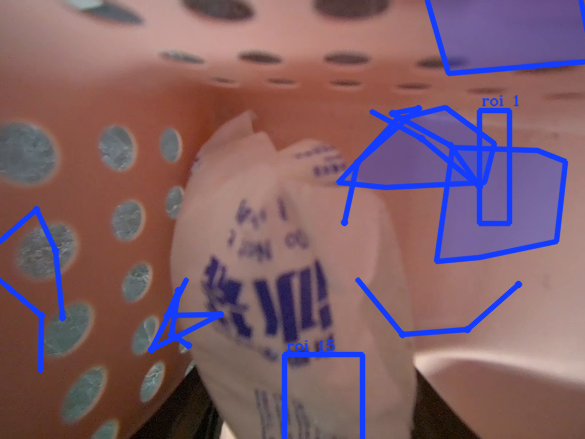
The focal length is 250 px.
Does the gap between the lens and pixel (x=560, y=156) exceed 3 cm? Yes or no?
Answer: yes
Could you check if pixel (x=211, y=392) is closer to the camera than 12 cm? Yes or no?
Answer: yes
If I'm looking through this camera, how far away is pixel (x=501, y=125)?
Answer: Maybe 6.9 cm.
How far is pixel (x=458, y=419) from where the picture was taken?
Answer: It's about 6.1 cm away.
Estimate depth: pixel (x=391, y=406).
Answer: That's 5.9 cm.
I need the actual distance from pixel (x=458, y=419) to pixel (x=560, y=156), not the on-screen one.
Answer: Just about 7.2 cm.
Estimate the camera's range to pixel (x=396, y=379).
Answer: Somewhere near 6.2 cm.
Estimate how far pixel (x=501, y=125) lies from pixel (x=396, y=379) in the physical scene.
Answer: I get 7.2 cm.
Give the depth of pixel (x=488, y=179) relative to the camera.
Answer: Roughly 7.5 cm.
